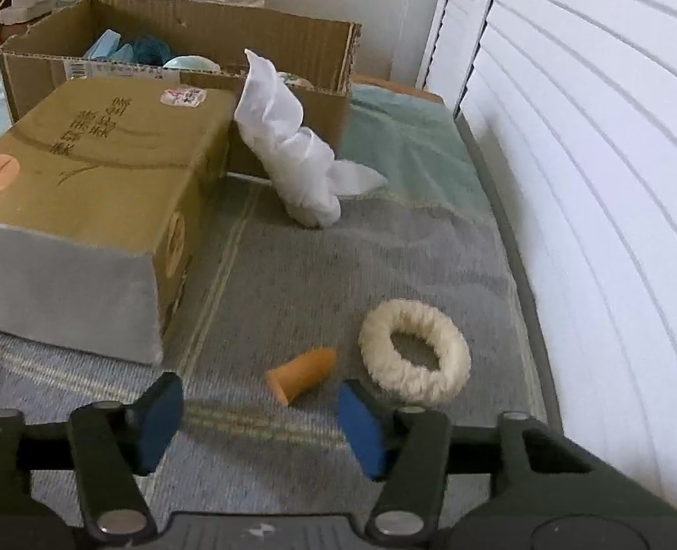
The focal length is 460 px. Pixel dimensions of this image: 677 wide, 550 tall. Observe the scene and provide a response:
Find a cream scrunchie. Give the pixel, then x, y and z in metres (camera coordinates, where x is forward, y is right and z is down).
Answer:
[414, 359], at (0.187, 0.031, 0.034)

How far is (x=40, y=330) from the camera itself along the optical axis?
0.496 ft

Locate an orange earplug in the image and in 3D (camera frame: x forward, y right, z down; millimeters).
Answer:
(302, 372), at (163, -12, 34)

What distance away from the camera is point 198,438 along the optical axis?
149 millimetres

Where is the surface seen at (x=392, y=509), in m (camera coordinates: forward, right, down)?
(0.061, 0.009, 0.033)

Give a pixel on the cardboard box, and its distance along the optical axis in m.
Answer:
[178, 35], 0.327 m

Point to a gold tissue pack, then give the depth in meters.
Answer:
[77, 217], 0.130 meters

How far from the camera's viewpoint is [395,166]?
30.3 cm

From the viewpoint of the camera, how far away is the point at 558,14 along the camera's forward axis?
0.26 meters

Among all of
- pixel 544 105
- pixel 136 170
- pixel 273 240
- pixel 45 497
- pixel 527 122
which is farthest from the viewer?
pixel 527 122

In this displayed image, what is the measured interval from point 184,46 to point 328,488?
1.110 feet

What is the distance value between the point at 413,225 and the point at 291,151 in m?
0.08

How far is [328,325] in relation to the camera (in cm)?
19.3

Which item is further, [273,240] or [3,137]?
[273,240]

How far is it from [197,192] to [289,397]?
8.6 centimetres

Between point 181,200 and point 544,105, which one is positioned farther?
point 544,105

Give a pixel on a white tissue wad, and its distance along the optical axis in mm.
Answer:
(294,161), 216 mm

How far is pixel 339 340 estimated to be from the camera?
0.19 metres

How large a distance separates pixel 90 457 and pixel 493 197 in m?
0.32

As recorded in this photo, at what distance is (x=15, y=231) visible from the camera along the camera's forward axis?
121 millimetres

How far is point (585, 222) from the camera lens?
21.6cm

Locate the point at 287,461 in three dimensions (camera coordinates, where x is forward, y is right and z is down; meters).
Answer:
(0.150, -0.016, 0.063)
